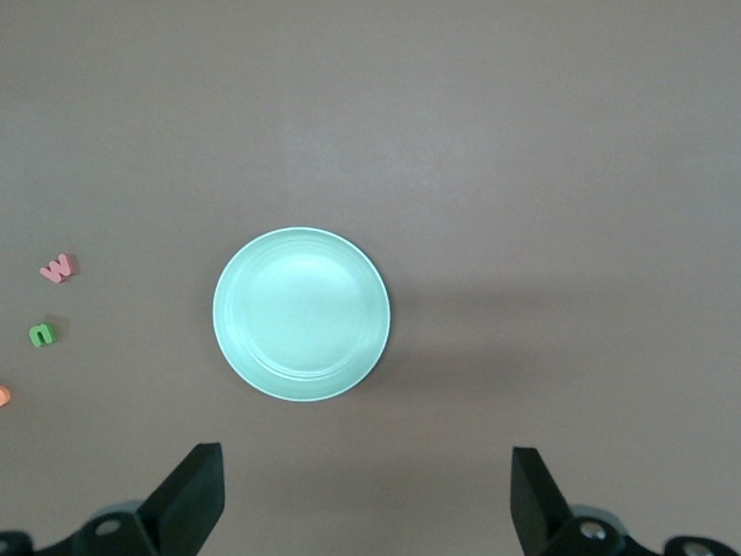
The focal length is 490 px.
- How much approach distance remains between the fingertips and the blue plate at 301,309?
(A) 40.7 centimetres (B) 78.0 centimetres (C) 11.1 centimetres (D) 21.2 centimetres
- A
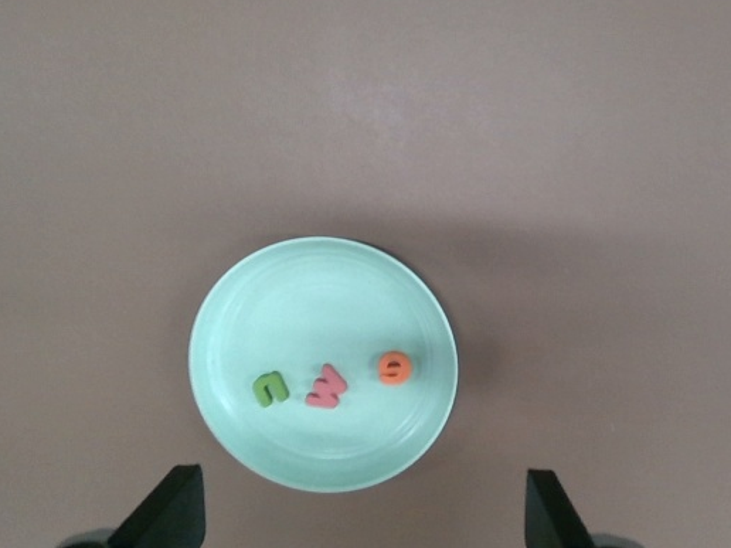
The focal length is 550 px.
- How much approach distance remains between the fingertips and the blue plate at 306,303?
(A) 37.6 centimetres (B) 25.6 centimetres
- B
